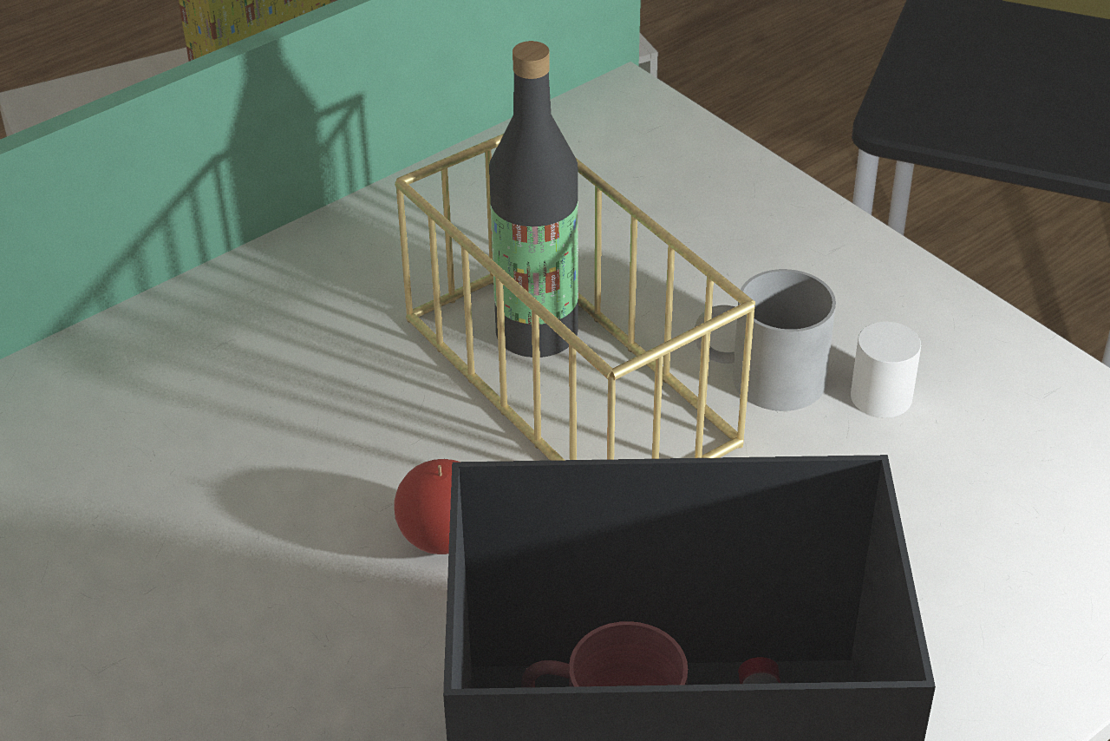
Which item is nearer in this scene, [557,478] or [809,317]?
[557,478]

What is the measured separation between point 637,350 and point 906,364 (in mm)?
244

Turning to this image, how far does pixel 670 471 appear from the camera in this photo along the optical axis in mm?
1285

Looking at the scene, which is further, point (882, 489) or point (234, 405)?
point (234, 405)

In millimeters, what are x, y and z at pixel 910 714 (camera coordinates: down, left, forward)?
(213, -220, 1154)

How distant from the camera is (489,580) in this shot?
135.9cm

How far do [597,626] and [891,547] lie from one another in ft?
0.828

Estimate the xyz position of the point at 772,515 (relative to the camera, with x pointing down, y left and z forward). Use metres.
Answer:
(0.103, -0.153, 1.316)

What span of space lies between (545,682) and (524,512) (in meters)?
0.172

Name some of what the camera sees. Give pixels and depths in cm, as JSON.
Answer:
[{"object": "mug", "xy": [782, 353], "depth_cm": 159.0}, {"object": "bottle", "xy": [535, 209], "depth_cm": 157.7}]

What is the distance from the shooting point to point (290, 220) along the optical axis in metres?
1.840

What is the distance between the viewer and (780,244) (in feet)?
5.932

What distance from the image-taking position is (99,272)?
5.633 ft

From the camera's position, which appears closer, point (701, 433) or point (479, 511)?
point (479, 511)

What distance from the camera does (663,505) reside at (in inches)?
51.48

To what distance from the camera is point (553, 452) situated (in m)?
1.585

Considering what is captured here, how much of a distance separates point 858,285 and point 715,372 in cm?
18.7

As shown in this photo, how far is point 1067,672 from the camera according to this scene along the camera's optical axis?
142.0 cm
